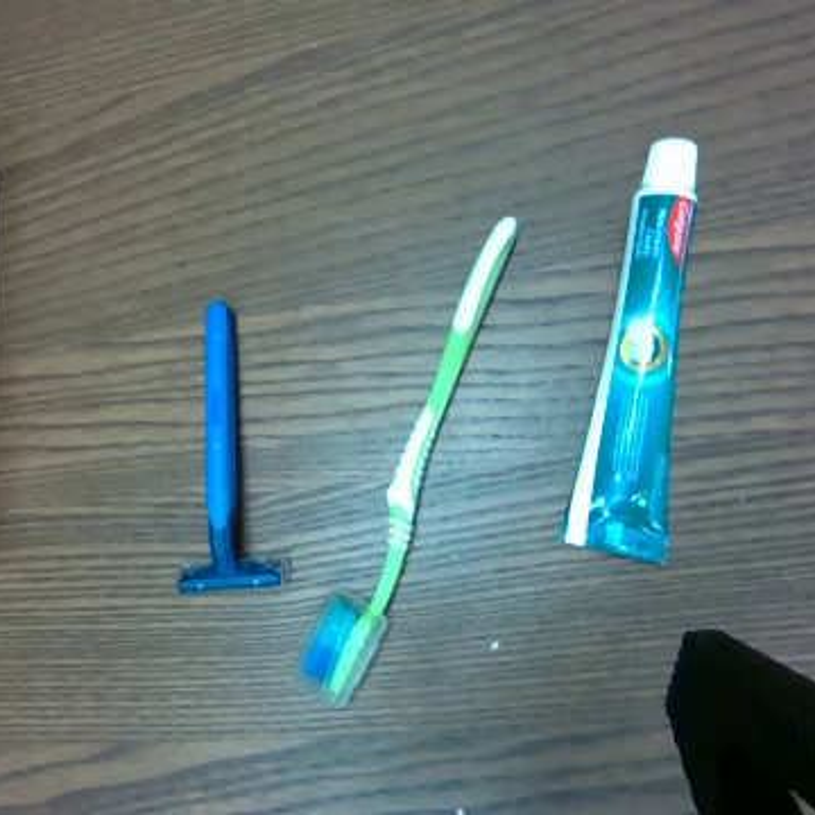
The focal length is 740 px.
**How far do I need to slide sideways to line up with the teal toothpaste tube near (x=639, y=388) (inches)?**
4.3 inches to the right

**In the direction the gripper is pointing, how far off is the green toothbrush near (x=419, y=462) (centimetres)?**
approximately 16.2 centimetres

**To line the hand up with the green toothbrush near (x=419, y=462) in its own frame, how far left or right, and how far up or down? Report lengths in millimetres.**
39 millimetres to the right; 59 millimetres down

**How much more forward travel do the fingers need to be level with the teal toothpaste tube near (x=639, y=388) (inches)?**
approximately 6.1 inches

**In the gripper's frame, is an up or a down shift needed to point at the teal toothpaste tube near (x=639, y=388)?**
down

